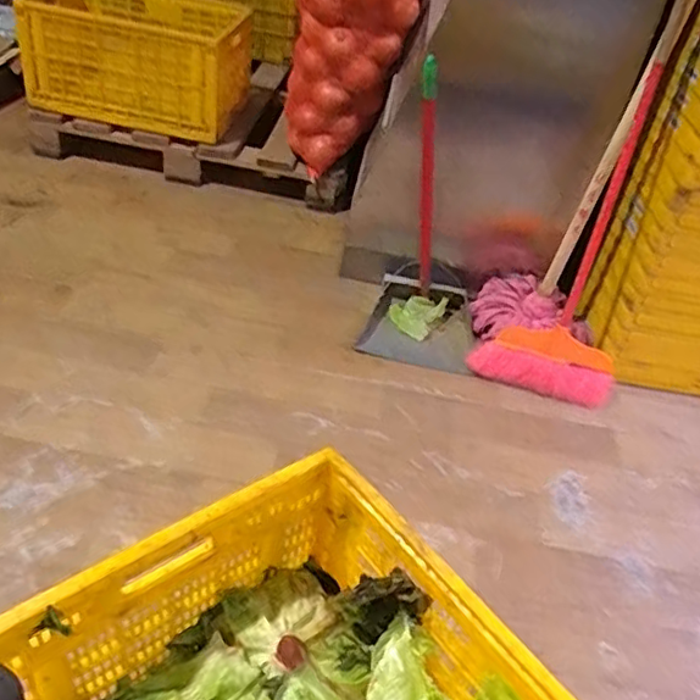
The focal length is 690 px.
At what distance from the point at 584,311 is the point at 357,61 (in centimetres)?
89.8

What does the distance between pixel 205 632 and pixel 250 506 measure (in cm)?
17.5

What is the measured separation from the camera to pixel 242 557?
70.4cm

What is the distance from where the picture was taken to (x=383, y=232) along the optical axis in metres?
1.835

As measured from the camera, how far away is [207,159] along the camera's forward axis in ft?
7.891

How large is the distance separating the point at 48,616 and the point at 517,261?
1458 mm

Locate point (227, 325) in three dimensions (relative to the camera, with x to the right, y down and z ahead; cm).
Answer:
(-30.4, -6.2, 171.1)

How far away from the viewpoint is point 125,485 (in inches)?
50.73

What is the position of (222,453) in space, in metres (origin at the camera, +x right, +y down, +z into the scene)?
(-0.265, 0.214, 1.432)

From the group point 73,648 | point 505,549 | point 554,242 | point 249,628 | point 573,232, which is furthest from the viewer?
point 554,242

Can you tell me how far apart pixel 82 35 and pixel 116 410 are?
164.4 centimetres

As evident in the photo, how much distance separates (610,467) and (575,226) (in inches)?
20.98

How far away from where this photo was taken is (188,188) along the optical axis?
2509mm

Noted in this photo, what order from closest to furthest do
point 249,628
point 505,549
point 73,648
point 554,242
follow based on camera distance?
1. point 73,648
2. point 249,628
3. point 505,549
4. point 554,242

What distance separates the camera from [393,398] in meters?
1.495

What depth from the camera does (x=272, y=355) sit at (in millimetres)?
1619

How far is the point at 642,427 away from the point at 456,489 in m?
0.459

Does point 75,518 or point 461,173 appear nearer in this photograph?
point 75,518

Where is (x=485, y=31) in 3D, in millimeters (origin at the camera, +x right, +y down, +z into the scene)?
(282, -661, 1431)

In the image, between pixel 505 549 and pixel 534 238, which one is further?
pixel 534 238

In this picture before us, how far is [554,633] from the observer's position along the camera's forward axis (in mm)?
1115

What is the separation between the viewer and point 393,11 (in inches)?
68.58

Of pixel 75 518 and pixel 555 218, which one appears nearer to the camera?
pixel 75 518
